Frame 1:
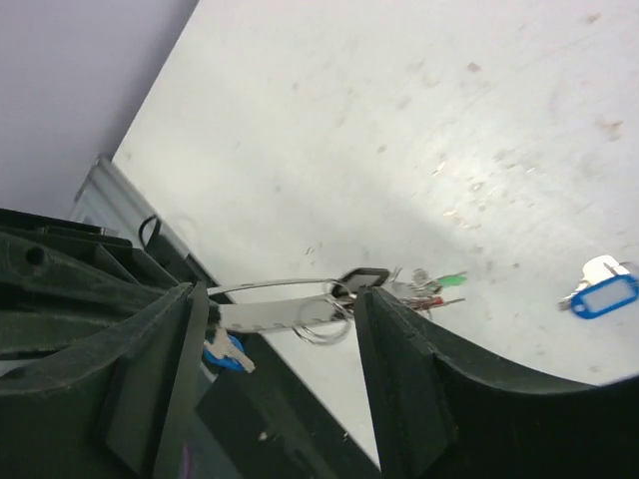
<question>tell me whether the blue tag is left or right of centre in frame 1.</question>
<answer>right</answer>
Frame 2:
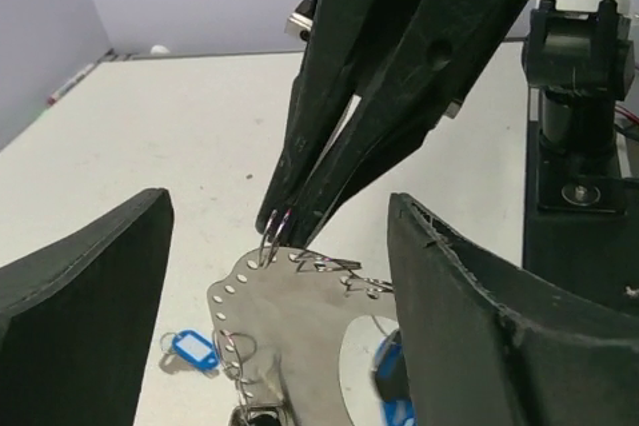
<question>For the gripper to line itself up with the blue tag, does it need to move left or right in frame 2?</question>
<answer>left</answer>
